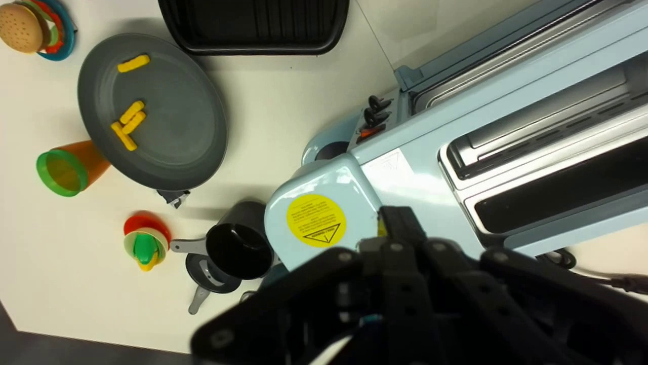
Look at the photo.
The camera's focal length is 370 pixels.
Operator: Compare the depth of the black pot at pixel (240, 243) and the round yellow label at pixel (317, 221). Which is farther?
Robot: The black pot is further.
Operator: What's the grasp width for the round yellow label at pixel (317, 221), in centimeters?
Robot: 6.3cm wide.
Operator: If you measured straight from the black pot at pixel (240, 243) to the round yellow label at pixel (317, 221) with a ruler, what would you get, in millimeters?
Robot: Just about 326mm.
